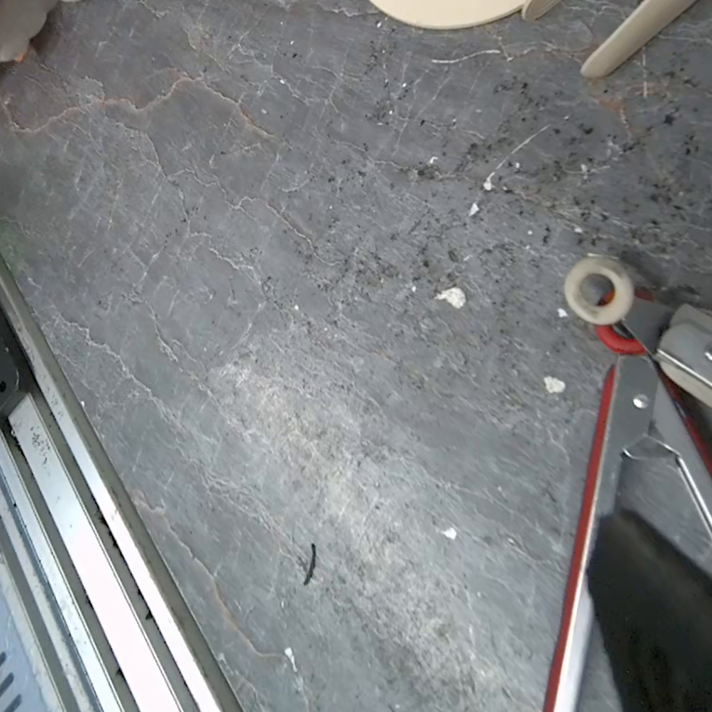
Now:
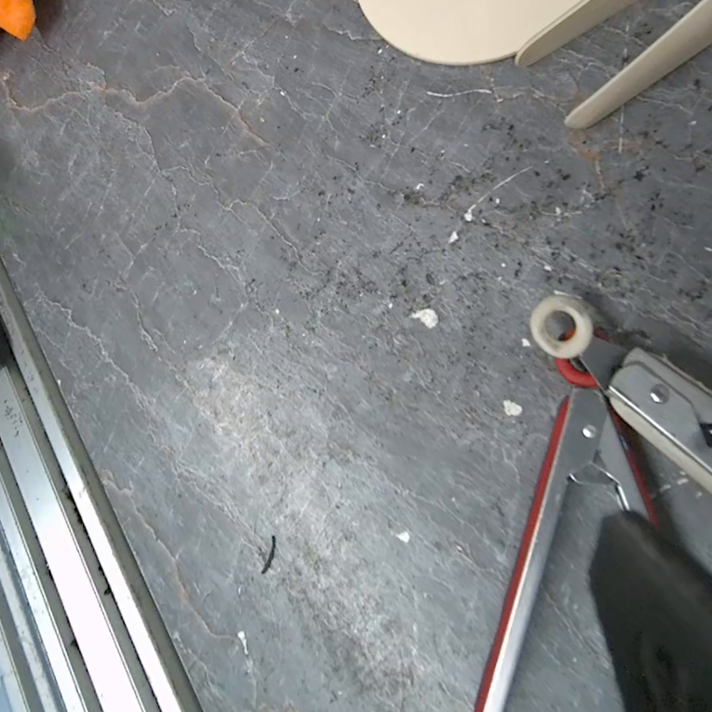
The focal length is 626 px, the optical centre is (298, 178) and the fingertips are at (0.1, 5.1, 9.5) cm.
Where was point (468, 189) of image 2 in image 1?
[485, 156]
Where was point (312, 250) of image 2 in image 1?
[327, 240]
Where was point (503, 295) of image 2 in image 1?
[533, 264]
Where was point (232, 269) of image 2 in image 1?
[246, 269]
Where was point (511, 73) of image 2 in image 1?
[519, 28]
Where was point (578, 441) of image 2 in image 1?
[629, 413]
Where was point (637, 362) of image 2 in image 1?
[686, 320]
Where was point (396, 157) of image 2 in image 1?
[406, 132]
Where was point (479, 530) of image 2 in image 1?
[531, 519]
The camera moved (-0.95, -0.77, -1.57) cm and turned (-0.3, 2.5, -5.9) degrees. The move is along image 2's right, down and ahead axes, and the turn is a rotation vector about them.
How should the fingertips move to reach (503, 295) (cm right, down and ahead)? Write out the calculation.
In image 1: (533, 264)
Lens distortion: small, but non-square pixels can throw off triangulation
Estimated depth ≈ 28.9 cm
Right of the camera ≈ 9.5 cm
Down from the camera ≈ 5.1 cm
Offset = (right, down, depth) − fingertips = (9.5, 5.1, 28.9) − (0.1, 5.1, 9.5) = (9.4, 0.0, 19.4) cm
Is that point where the fingertips would close? no
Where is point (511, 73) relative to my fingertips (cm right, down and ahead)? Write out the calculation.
In image 1: (519, 28)
Lens distortion: small, but non-square pixels can throw off triangulation
Estimated depth ≈ 31.6 cm
Right of the camera ≈ 10.8 cm
Down from the camera ≈ -5.0 cm
Offset = (right, down, depth) − fingertips = (10.8, -5.0, 31.6) − (0.1, 5.1, 9.5) = (10.7, -10.1, 22.1) cm
Is that point where the fingertips would close? no
